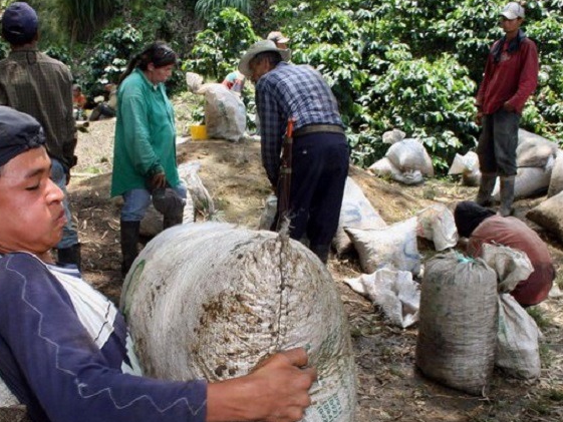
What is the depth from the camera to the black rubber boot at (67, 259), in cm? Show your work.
Edges: (80, 244), (80, 272)
Real size across the line of sight ≈ 18.6 cm
Apparent size = 272 - 244 = 28 px
Focal length ≈ 650 px
Depth = focal length × real size / apparent size = 650 × 18.6 / 28 = 431.8 cm
